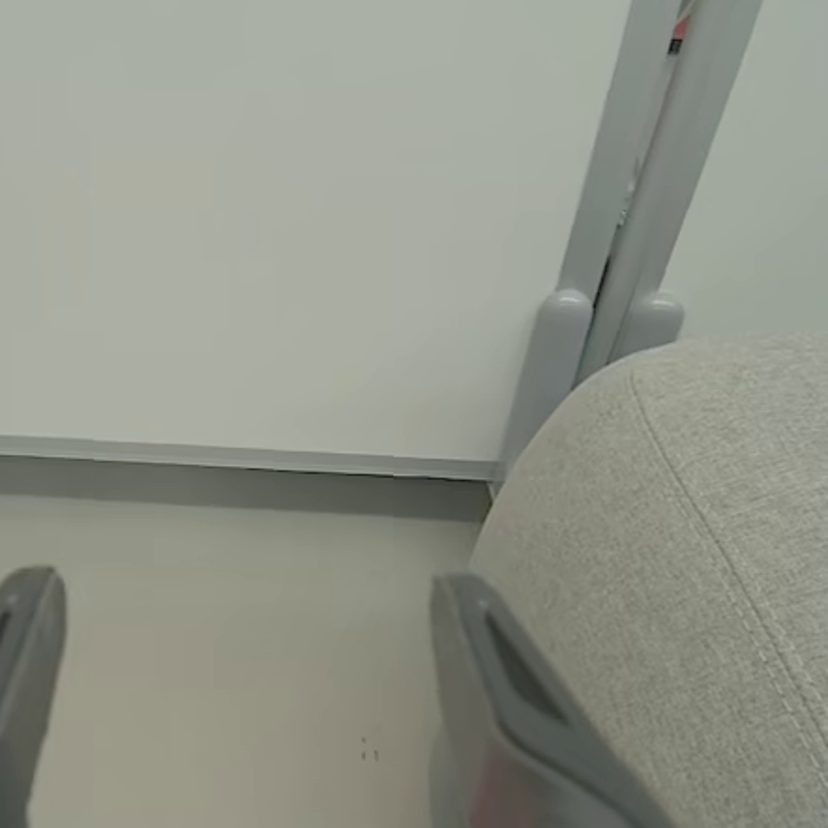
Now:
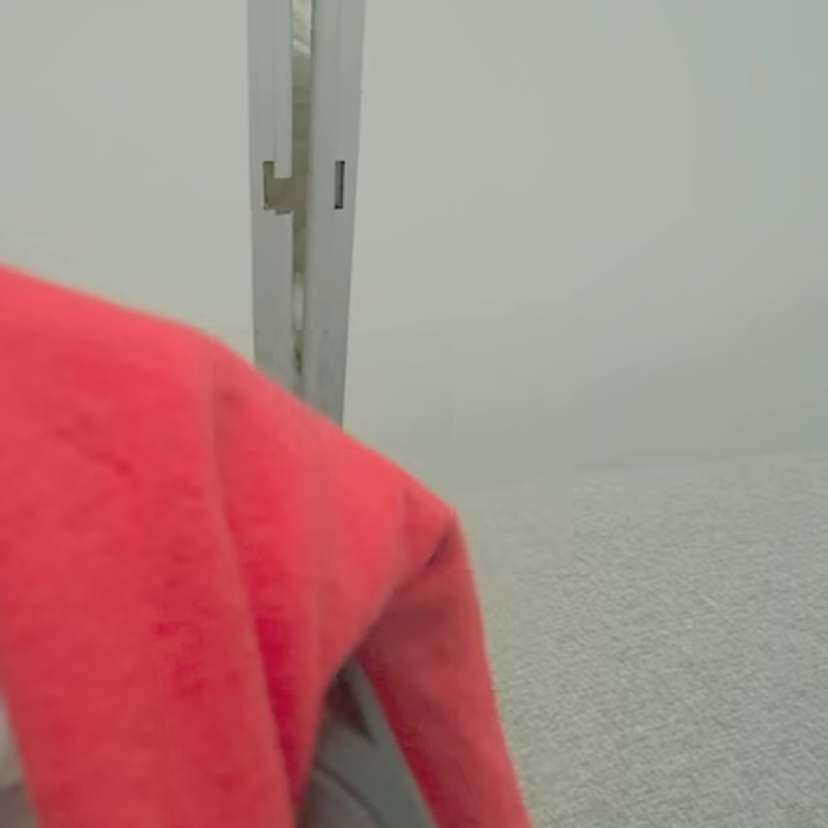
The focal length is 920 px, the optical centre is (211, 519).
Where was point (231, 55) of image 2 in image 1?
out of view
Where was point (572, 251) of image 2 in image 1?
out of view
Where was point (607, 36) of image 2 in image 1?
out of view
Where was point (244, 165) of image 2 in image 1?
out of view
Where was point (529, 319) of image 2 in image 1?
out of view
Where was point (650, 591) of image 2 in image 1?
out of view
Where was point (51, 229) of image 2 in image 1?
out of view
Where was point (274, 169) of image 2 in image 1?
out of view
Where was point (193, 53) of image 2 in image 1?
out of view
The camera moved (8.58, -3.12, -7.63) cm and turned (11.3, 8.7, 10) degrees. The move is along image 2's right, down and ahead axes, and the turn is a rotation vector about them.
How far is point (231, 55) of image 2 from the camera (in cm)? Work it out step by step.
In image 1: out of view, so can't triangulate
Estimated depth ~ 65.0 cm
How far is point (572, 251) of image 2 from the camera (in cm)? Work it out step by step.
In image 1: out of view, so can't triangulate
Estimated depth ~ 75.3 cm
